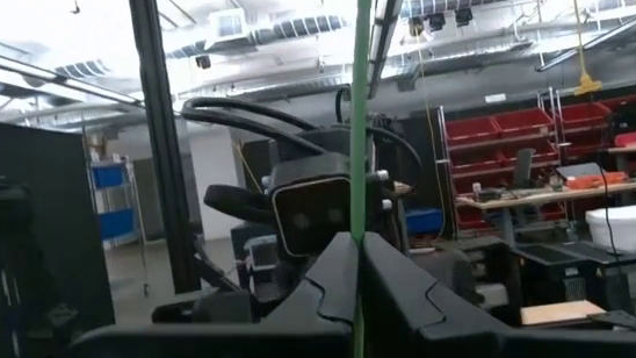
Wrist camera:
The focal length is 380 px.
Prompt: In the actual world, the surface at 499,157 is how far from the surface at 601,5, in m? Roughly is fine.
Response: 2.0

Prompt: Out of the surface at 499,157 and the surface at 327,65, which is closer in?
Response: surface at 499,157

Prompt: between the surface at 601,5 and the surface at 51,183 which is further from camera
Response: surface at 601,5

